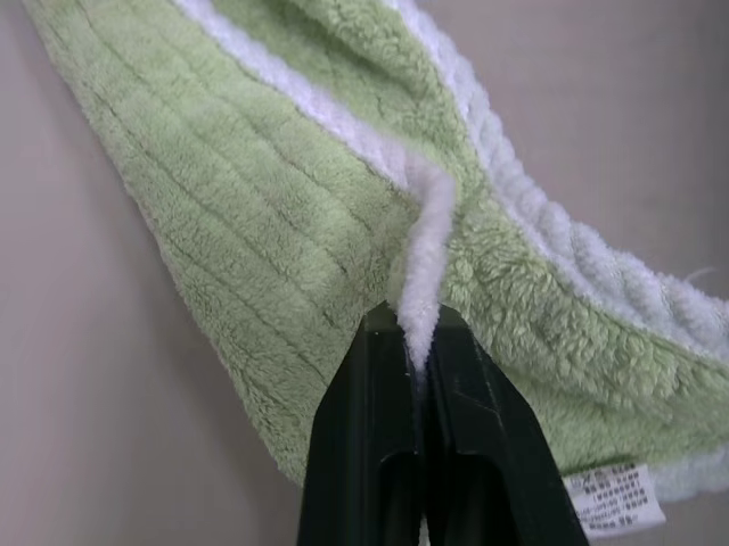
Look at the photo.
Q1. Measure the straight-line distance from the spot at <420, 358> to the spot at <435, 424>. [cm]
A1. 1.1

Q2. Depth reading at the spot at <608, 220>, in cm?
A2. 12.8

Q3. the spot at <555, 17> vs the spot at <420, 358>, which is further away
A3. spot at <555, 17>

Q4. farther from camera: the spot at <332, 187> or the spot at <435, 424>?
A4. spot at <332, 187>

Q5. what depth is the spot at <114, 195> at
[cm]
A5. 16.6

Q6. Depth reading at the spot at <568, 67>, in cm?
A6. 13.9

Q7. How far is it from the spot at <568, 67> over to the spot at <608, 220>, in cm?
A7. 5.1

